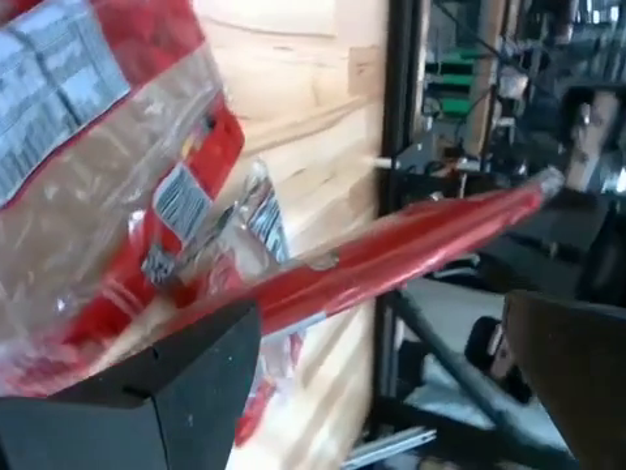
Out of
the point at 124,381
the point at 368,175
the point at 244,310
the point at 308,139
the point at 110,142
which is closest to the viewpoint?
the point at 124,381

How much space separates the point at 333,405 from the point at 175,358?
0.518m

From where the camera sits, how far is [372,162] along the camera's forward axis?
0.507m

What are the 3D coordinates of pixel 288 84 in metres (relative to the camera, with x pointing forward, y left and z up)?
(0.313, 0.017, 0.111)

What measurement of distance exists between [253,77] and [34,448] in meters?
0.259

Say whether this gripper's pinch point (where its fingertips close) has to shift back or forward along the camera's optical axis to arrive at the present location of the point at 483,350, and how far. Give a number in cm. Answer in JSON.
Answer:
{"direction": "forward", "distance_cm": 14.4}

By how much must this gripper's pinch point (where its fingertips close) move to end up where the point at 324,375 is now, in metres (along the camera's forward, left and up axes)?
(0.394, 0.004, -0.147)

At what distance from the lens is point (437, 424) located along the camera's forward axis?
0.697m

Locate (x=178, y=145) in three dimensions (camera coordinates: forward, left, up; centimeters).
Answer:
(20.1, 6.2, 4.1)

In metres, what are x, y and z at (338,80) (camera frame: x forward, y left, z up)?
(0.384, -0.024, 0.140)

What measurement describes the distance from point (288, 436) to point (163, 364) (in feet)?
1.350

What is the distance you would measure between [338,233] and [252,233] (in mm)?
180

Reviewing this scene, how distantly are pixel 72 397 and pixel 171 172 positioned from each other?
148 mm

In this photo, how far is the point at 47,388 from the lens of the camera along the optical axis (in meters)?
0.164

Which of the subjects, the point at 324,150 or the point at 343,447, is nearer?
the point at 324,150

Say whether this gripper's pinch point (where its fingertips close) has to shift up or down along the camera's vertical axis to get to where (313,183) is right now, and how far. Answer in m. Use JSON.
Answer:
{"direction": "up", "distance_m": 0.066}

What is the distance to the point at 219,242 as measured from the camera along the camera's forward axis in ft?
0.806

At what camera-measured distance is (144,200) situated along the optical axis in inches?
7.46

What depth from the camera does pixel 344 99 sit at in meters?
0.407

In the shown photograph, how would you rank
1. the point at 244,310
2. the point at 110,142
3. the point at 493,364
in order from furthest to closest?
the point at 493,364, the point at 110,142, the point at 244,310

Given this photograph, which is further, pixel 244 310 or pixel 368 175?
pixel 368 175

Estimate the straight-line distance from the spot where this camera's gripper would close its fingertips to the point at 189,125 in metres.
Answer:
0.143

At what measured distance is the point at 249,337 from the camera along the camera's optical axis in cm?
10.1

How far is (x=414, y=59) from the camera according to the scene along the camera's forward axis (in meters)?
0.506

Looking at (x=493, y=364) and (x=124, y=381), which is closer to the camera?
(x=124, y=381)

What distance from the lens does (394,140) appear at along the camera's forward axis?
0.522 m

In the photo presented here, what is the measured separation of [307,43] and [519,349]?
0.958ft
